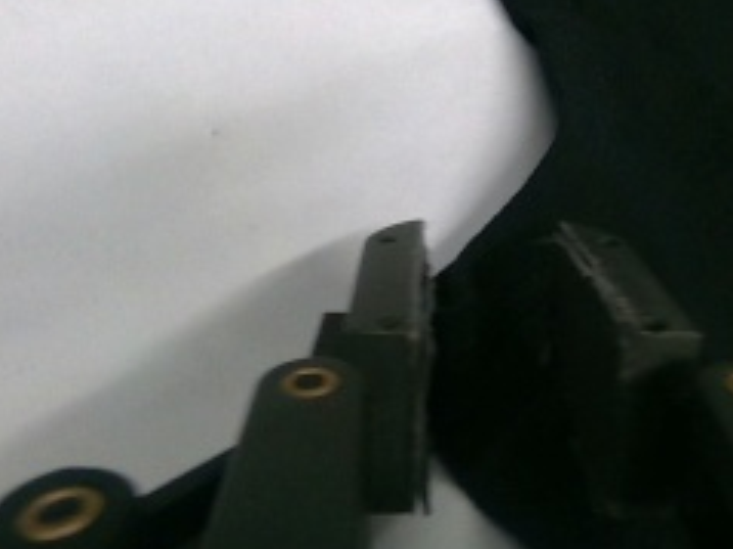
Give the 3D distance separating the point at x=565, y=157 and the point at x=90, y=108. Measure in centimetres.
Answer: 8.7 centimetres
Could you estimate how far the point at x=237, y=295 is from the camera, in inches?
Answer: 4.4 inches
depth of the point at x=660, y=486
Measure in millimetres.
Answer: 73 millimetres
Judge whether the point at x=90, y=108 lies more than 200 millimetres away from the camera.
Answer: no
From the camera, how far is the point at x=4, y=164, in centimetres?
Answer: 11.4 centimetres
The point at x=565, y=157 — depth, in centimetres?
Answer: 12.4 centimetres
